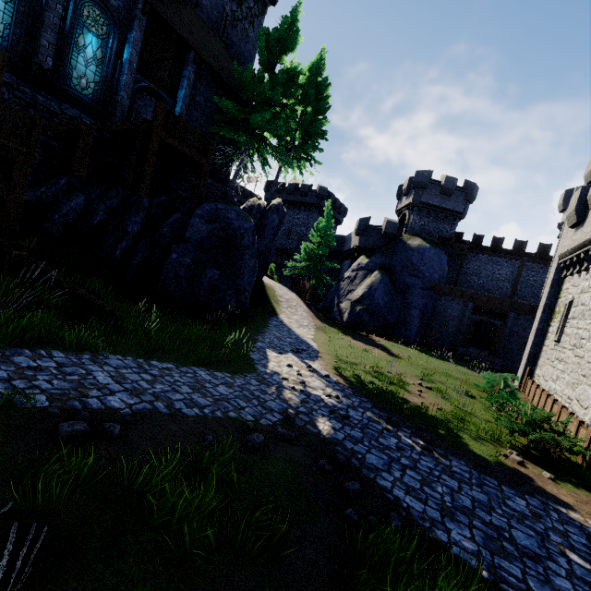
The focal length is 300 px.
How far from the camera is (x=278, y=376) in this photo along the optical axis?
10.2 metres

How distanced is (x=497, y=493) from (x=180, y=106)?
2061 cm

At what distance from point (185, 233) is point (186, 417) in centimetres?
1192

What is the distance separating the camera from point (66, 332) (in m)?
6.78

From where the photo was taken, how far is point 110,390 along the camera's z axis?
530cm

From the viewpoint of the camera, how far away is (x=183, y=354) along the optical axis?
9.37 metres

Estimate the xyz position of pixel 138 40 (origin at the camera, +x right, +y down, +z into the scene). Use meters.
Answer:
(-7.27, -11.79, 13.64)

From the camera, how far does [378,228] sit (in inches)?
1275

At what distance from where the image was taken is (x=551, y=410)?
1290cm

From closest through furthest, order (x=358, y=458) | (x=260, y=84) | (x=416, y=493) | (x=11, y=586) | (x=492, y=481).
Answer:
1. (x=11, y=586)
2. (x=416, y=493)
3. (x=358, y=458)
4. (x=492, y=481)
5. (x=260, y=84)

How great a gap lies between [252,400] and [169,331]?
16.9 ft

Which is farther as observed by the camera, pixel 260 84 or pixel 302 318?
pixel 302 318

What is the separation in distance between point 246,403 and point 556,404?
45.0ft

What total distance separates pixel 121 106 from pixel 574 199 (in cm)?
2314

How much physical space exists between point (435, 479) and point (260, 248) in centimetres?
1846

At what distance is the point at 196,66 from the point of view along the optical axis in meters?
16.8

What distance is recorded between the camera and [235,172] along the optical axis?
17516mm

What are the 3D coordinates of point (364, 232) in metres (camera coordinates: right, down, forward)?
(7.81, -7.18, 33.56)

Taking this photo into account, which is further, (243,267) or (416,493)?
(243,267)

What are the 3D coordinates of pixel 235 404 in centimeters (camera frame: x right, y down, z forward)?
(-142, 256, 691)

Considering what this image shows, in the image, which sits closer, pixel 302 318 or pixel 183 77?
pixel 183 77

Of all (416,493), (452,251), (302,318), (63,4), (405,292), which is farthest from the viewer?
(452,251)

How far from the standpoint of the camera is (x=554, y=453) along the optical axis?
9672 mm
